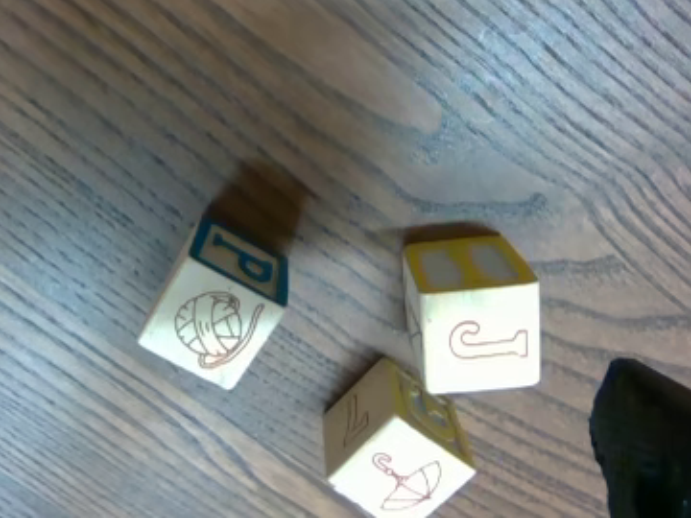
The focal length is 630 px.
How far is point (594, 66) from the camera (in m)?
0.167
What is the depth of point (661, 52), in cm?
16.4
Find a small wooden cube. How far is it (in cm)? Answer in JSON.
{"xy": [473, 284], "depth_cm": 15.8}
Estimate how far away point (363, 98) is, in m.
0.173
